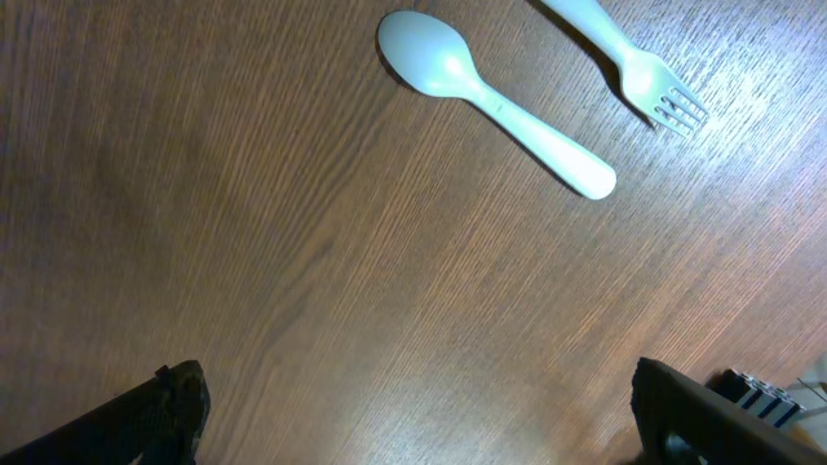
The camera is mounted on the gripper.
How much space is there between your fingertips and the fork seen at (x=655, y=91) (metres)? Looks like 0.218 metres.
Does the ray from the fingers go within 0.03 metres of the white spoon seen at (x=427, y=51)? no
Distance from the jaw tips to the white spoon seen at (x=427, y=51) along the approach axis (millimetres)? About 156 millimetres.
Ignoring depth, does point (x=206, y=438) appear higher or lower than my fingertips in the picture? Point (x=206, y=438) is lower in the picture.
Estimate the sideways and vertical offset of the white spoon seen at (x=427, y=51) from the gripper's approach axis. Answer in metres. Shift 0.008 metres right and 0.066 metres up.
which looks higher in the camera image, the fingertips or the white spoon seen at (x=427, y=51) The white spoon seen at (x=427, y=51) is higher in the camera image.
